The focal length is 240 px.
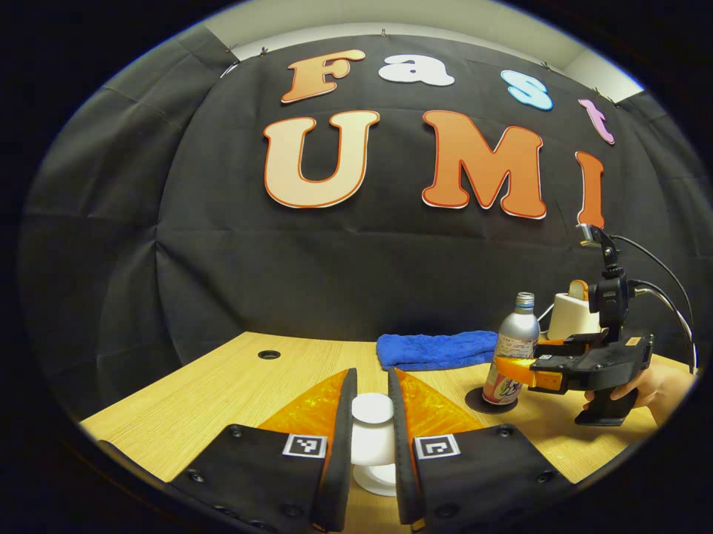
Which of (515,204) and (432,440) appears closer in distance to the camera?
(432,440)

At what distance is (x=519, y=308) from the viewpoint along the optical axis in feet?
0.81

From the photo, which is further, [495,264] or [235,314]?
[235,314]

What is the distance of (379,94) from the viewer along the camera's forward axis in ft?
1.66

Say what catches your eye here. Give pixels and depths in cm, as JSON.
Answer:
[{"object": "coaster", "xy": [475, 403], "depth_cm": 29.9}, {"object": "white teacup lid", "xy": [373, 406], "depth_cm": 9.7}]

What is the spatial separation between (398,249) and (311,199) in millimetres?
261

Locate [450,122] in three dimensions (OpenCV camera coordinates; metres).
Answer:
(0.243, -0.445, 0.488)

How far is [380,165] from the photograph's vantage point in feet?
1.76

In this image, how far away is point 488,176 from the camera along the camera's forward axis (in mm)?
499

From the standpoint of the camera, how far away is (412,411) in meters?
0.09

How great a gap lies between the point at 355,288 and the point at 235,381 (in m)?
0.38

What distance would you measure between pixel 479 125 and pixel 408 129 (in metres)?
0.21

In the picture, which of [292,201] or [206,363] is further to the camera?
[292,201]

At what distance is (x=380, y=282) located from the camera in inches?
23.18

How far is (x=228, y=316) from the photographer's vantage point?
63.1cm

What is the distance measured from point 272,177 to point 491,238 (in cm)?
60.6

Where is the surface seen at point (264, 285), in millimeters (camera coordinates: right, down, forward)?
(-253, 55, 614)

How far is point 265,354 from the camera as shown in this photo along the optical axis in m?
0.52
